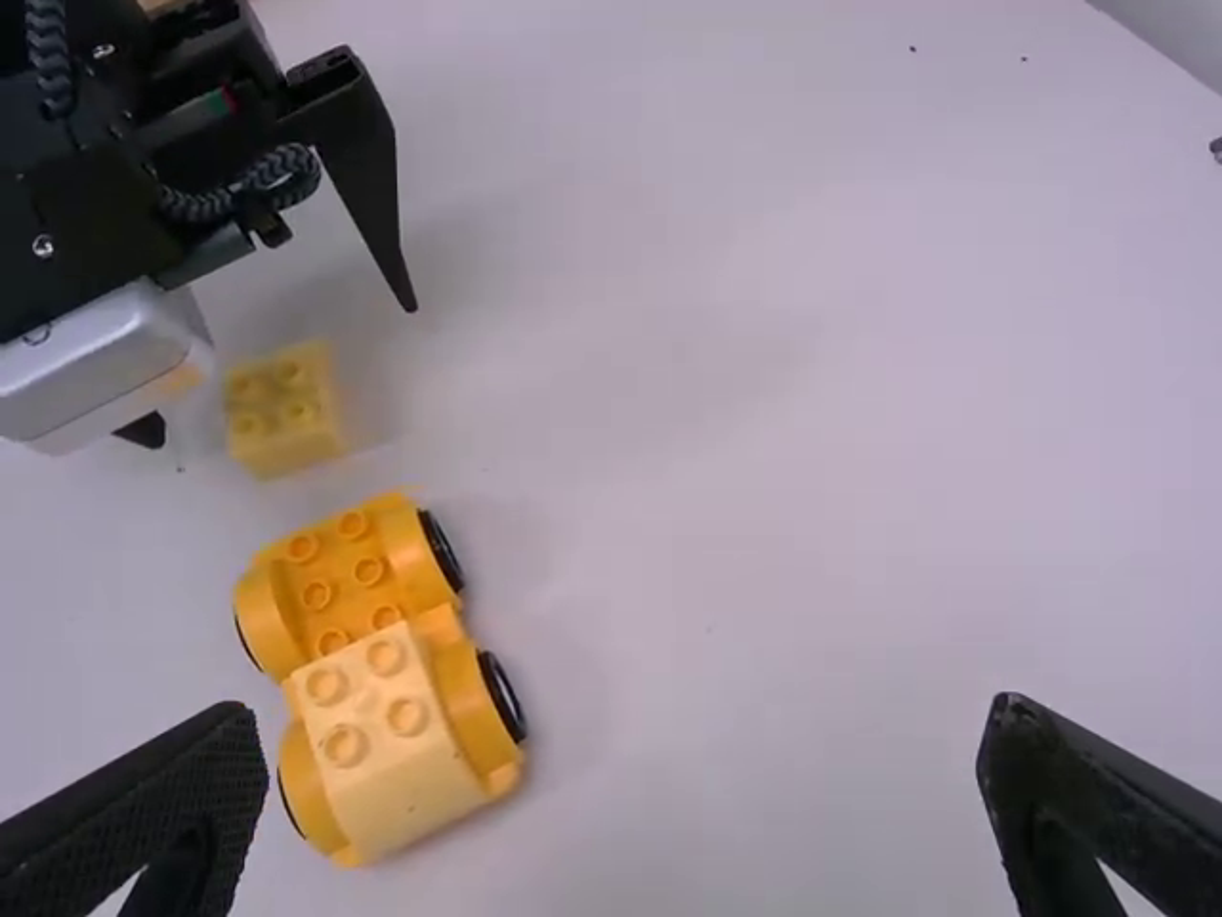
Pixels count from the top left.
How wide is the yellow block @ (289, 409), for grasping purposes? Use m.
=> ~0.036m
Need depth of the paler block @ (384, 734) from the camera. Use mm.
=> ~178mm
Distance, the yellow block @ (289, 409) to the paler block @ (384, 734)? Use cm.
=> ~11.9cm
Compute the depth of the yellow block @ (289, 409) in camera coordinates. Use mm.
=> ~245mm
